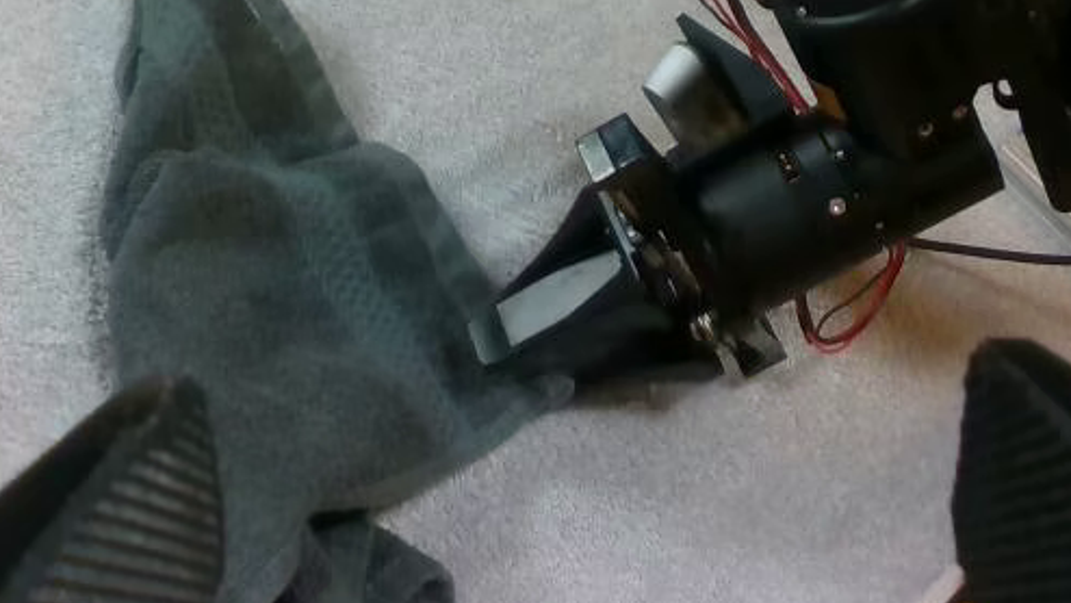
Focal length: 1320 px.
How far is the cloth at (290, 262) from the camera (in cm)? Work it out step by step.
Physical span ≈ 13.6 cm
Edges: (121, 380), (421, 173)
Span in pixels = √((421 - 121)² + (380 - 173)²) = 364 px
Depth = focal length × physical span / span in pixels = 1320 × 13.6 / 364 = 49.3 cm
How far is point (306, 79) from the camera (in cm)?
53.9
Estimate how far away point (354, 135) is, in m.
0.537
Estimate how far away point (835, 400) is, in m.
0.532
